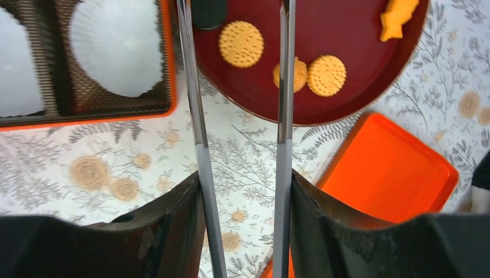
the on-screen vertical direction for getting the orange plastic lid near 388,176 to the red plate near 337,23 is up
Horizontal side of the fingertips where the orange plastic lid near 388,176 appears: right
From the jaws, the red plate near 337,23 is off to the right as seen in the photo.
